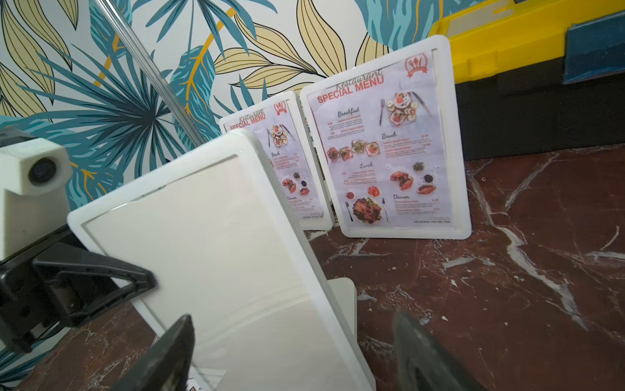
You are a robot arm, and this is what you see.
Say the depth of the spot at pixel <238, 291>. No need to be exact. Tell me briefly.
The spot at pixel <238, 291> lies at roughly 0.18 meters from the camera.
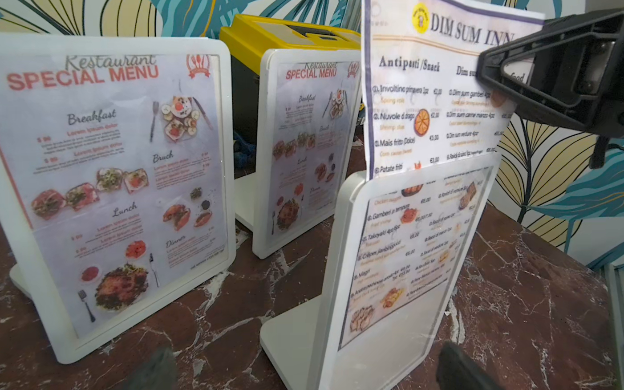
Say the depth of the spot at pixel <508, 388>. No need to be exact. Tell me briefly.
The spot at pixel <508, 388> lies at roughly 0.34 meters from the camera.
